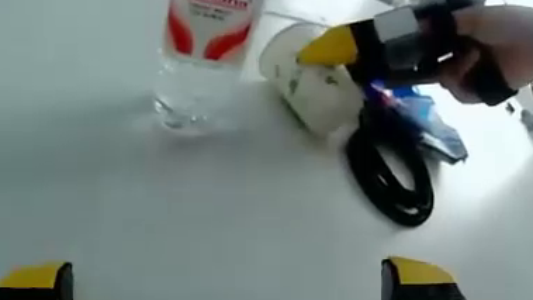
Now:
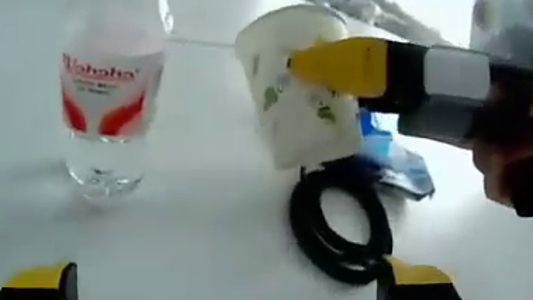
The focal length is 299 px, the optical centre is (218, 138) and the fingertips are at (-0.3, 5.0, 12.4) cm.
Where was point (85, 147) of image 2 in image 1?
[184, 73]
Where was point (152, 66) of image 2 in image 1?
[259, 1]
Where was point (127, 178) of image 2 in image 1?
[210, 111]
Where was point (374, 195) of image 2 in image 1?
[418, 153]
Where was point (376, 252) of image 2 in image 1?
[424, 202]
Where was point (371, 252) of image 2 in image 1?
[421, 200]
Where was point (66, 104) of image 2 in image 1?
[173, 30]
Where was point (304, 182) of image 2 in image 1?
[362, 129]
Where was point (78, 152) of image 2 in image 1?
[173, 80]
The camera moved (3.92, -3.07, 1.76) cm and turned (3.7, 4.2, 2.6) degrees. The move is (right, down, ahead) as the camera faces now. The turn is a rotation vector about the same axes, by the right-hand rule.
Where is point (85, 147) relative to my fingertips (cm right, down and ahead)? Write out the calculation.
In image 1: (184, 73)
Lens distortion: too large to triangulate
Depth by eye: about 15.3 cm
Right of the camera: about -7.4 cm
Down from the camera: about 0.5 cm
Offset = (right, down, depth) - fingertips = (-7.4, 0.5, 15.3) - (-0.3, 5.0, 12.4) = (-7.1, -4.5, 2.9) cm
Is that point where the fingertips would close? no
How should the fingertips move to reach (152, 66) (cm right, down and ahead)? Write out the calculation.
In image 1: (259, 1)
Lens distortion: too large to triangulate
Depth by eye: about 13.4 cm
Right of the camera: about -3.1 cm
Down from the camera: about -3.3 cm
Offset = (right, down, depth) - fingertips = (-3.1, -3.3, 13.4) - (-0.3, 5.0, 12.4) = (-2.8, -8.3, 1.0) cm
Is that point where the fingertips would close? no
